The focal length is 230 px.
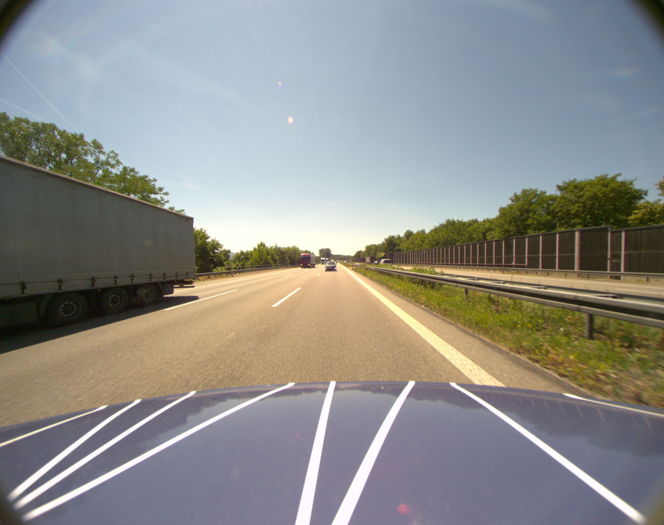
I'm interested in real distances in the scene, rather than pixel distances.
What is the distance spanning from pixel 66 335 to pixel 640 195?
152 feet

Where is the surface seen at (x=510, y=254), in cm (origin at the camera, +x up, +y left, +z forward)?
(148, -2419, 3181)

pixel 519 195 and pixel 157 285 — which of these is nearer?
pixel 157 285

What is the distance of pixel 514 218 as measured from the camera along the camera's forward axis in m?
31.8

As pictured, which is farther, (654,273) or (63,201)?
(654,273)

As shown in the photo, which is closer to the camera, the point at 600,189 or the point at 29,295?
the point at 29,295

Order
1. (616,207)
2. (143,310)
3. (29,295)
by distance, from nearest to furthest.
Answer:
(29,295), (143,310), (616,207)

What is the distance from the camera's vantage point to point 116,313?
765cm

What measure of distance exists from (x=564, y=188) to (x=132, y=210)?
43816mm

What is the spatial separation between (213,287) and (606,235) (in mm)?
34084

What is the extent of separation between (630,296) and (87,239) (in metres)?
20.4

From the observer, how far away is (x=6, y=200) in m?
5.17

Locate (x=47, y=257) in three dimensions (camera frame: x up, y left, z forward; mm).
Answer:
(199, 7177, 5862)

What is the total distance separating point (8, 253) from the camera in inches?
203

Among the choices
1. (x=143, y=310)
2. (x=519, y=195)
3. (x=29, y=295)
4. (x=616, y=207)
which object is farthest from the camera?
(x=519, y=195)

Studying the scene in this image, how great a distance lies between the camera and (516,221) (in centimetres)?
3149

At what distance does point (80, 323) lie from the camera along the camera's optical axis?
6580 millimetres

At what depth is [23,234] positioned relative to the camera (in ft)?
17.8

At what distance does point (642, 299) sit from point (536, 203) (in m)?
31.3

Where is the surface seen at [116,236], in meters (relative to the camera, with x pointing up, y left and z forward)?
(0.95, 7.19, 7.74)

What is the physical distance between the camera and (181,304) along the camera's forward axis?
996cm

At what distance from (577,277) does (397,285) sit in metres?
20.4

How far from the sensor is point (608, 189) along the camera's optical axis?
25.0m
